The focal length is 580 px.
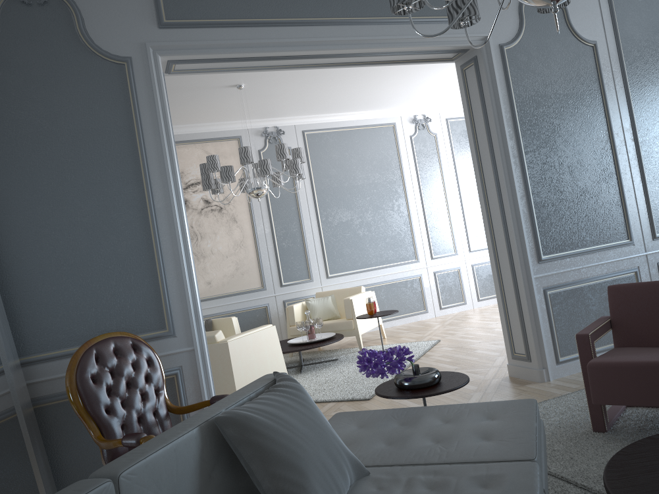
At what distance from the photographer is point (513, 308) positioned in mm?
3850

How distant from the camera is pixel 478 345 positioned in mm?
5231

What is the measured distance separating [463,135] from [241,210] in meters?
3.25

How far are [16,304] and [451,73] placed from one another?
16.4ft

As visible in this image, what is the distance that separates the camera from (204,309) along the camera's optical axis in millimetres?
6585

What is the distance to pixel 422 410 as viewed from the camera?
7.36ft

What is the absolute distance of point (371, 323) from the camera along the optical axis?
6266 millimetres

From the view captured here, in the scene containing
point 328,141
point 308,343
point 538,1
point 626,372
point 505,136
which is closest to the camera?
point 538,1

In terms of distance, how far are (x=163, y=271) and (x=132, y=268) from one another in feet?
0.49

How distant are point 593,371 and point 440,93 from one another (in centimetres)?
516

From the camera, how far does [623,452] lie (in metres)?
1.86

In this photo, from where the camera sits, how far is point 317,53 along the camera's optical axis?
339cm

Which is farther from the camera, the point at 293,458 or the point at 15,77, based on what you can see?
the point at 15,77

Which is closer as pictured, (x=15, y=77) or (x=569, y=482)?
(x=569, y=482)

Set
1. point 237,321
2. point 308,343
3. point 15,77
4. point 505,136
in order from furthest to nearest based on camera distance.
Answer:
point 237,321, point 308,343, point 505,136, point 15,77

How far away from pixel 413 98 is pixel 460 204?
5.33 feet

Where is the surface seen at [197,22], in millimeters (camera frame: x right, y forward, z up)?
(-701, 3087, 1199)

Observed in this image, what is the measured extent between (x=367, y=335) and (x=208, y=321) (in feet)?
6.39

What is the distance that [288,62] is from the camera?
3458mm

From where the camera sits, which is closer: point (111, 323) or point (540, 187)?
point (111, 323)

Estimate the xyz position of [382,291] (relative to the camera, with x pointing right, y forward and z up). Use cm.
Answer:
(66, 735, -56)

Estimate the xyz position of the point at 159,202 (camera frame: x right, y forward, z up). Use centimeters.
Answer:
(-86, 297, 23)

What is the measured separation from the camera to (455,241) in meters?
7.75
